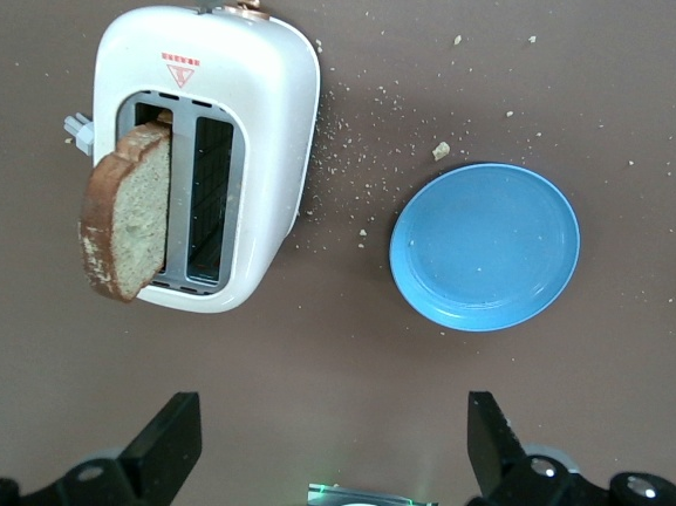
Which side of the toaster do I put my fingers on to slide it closer to the gripper, right or left, in the camera view?
Answer:
Left.
From the camera's view, which side of the gripper, left or right, is the same side the toaster is on?
Answer:
Left.
Of the two upright gridlines in a rule-of-thirds overlay, which one, right or left, is more distant from the blue plate @ (484,251)?
Answer:
Left.
